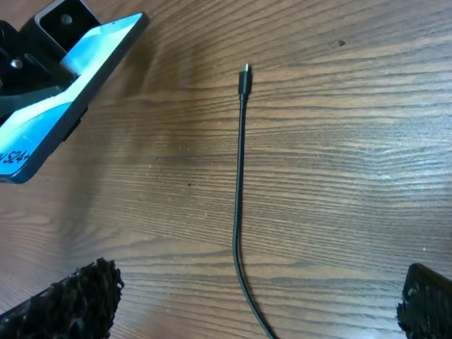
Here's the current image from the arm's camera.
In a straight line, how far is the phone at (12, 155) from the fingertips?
0.184 m
